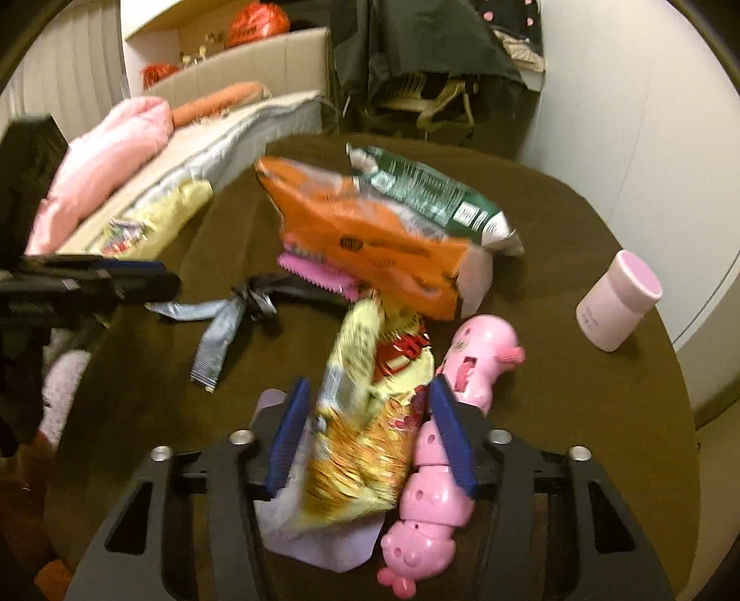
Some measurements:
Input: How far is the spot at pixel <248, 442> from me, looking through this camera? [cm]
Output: Approx. 7.0 centimetres
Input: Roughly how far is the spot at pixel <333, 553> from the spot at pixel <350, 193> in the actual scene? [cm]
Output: Approx. 20.6 centimetres
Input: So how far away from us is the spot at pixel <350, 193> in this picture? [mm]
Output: Approx. 184 millimetres
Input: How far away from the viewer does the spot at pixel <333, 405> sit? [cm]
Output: Approx. 11.0 centimetres
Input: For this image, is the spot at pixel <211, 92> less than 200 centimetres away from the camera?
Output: Yes
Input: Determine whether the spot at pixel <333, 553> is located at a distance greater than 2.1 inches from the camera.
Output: Yes
